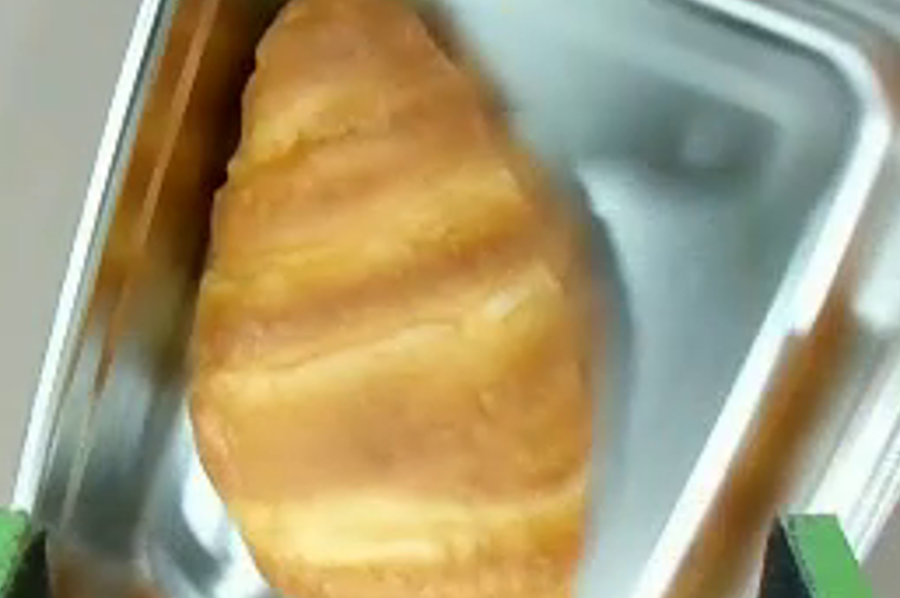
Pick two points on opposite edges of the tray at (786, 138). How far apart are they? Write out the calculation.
Real size ≈ 12.8 cm
Edge pixels: (79, 245), (877, 530)
Size in the image = sqrt((877 - 79)^2 + (530 - 245)^2) = 847 px
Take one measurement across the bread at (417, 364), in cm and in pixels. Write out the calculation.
Real size ≈ 6.8 cm
Edge pixels: (192, 353), (591, 374)
Size in the image = sqrt((591 - 192)^2 + (374 - 353)^2) = 400 px
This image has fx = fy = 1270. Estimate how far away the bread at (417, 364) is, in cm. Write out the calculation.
Depth = focal length * real size / size in the image = 1270 * 6.8 / 400 = 21.6 cm
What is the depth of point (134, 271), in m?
0.205
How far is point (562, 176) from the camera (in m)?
0.226
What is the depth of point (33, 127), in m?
0.249
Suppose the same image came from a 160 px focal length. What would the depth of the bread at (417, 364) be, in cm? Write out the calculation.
Depth = focal length * real size / size in the image = 160 * 6.8 / 400 = 2.7 cm
